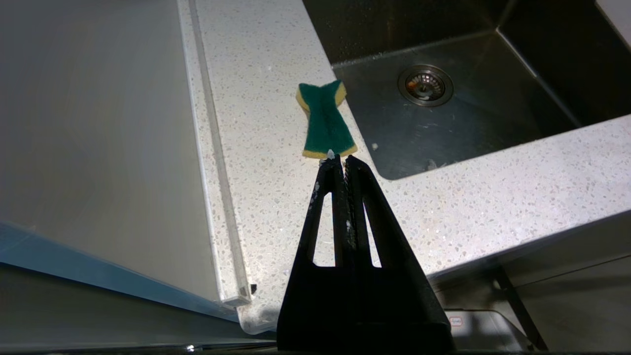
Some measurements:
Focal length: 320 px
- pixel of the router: router not found
- lens-to-green-and-yellow sponge distance: 0.323 m
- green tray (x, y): can't see any green tray
